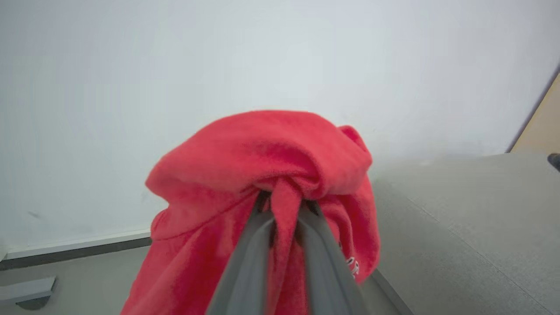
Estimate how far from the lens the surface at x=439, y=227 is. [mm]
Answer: 460mm
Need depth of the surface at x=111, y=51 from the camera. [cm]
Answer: 43cm
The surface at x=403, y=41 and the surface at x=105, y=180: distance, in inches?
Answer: 38in
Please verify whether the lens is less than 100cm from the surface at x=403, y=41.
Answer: yep
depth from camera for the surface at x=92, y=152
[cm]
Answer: 50cm
